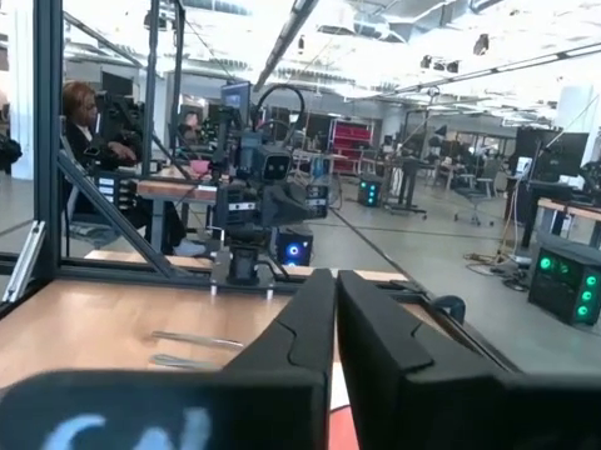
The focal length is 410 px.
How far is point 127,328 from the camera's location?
0.61 meters

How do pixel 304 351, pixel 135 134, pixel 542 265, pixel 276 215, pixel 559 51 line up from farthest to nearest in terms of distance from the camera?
pixel 559 51, pixel 542 265, pixel 135 134, pixel 276 215, pixel 304 351

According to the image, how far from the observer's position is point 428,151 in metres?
5.11

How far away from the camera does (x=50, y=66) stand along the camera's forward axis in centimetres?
67.0

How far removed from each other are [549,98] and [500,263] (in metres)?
2.38

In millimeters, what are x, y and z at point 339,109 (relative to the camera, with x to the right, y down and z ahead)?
(477, -1408, 4905)

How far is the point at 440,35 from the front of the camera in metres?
4.67

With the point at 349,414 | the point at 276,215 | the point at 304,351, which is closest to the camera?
the point at 304,351

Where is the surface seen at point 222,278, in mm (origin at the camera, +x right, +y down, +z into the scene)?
(-151, 102, 776)

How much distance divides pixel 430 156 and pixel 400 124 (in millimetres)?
563

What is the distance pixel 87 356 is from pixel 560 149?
13.152ft

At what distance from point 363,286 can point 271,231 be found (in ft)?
2.29

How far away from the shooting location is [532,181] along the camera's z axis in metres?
3.52

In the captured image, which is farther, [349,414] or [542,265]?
[542,265]

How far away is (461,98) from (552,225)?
7.154 ft

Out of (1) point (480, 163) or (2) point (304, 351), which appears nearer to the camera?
(2) point (304, 351)

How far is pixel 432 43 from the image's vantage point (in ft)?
15.41

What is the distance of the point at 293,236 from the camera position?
115.65 inches

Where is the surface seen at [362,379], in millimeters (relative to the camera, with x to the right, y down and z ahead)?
(12, 30, 79)

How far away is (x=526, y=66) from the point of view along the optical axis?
15.517 ft

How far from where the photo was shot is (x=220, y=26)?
4.36 meters

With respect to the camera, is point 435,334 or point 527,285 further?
point 527,285

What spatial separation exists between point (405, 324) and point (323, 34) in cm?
502.6
